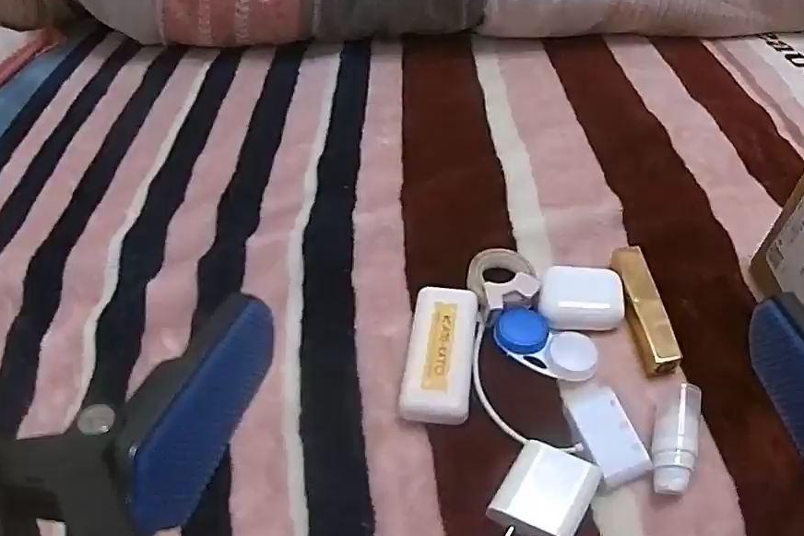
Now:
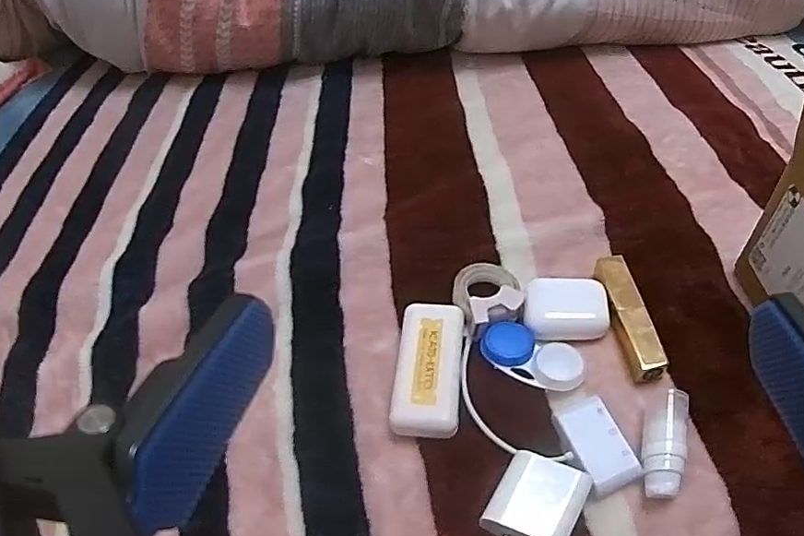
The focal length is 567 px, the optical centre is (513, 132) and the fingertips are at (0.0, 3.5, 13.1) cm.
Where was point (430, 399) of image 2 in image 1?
[441, 385]
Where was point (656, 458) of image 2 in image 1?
[667, 453]
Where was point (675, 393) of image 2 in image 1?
[687, 388]
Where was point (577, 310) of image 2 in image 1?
[592, 300]
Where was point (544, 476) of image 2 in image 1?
[553, 467]
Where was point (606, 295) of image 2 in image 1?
[622, 286]
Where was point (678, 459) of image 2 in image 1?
[688, 455]
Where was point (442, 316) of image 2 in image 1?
[455, 301]
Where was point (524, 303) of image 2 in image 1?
[539, 290]
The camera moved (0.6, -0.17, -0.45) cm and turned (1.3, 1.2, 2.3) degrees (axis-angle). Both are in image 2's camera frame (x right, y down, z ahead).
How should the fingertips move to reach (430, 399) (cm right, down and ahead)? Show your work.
Same point in image 1: (441, 385)
Lens distortion: too large to triangulate
Depth by eye ~ 26.9 cm
Right of the camera ~ -4.3 cm
Down from the camera ~ 13.8 cm
From the fingertips = (right, down, depth) - fingertips = (-4.3, 13.8, 26.9) - (0.0, 3.5, 13.1) = (-4.3, 10.3, 13.8) cm
Between the fingers? no
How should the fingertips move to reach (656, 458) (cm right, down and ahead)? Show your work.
Same point in image 1: (667, 453)
Lens distortion: too large to triangulate
Depth by eye ~ 24.8 cm
Right of the camera ~ 7.3 cm
Down from the camera ~ 16.6 cm
From the fingertips = (right, down, depth) - fingertips = (7.3, 16.6, 24.8) - (0.0, 3.5, 13.1) = (7.3, 13.1, 11.7) cm
Between the fingers? no
